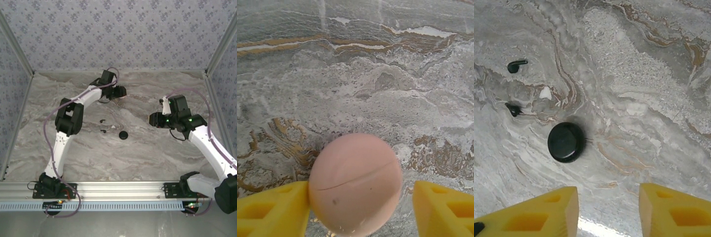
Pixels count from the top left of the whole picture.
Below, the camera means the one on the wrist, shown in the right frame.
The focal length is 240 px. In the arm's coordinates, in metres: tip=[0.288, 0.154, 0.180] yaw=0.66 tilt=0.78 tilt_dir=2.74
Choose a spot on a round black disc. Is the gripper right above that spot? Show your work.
Round black disc: pixel (566, 141)
Spot straight below the gripper: (680, 170)
Error right in the picture ≈ -0.123 m
Error up in the picture ≈ 0.032 m
Picture right, in the arm's axes = (cos(yaw), sin(yaw)) = (cos(0.66), sin(0.66)) = (0.790, 0.613)
Picture up, in the arm's axes = (-sin(yaw), cos(yaw)) = (-0.613, 0.790)
Move = error right × picture right + error up × picture up = -0.123 × (0.790, 0.613) + 0.032 × (-0.613, 0.790) = (-0.117, -0.050) m
Goal = tip + move = (0.288, 0.154) + (-0.117, -0.050) = (0.171, 0.104) m
Length of the move = √((-0.117)² + (-0.050)²) = 0.127 m
Lined up (within 0.02 m)? 0.127 ≥ 0.02, so no
